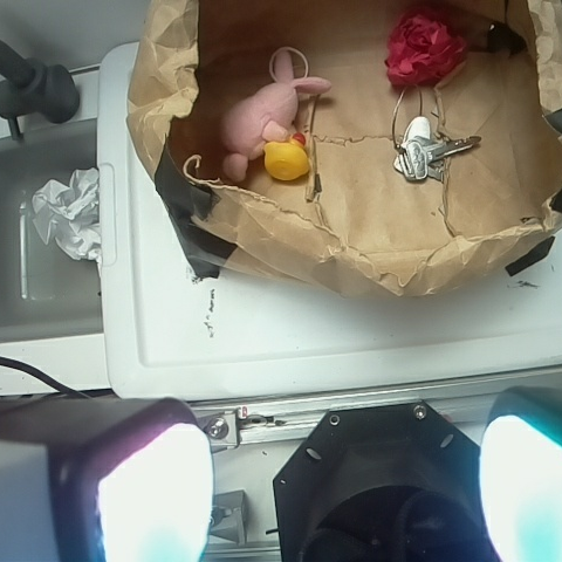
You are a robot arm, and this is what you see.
**Hey, quick question: would the red flower be narrow enough for the gripper if the fingers open to 10cm? Reply YES or NO.**
YES

**Looking at the frame, which way is the paper bag at pixel column 351, row 228 from the red flower, up or down?**
Down

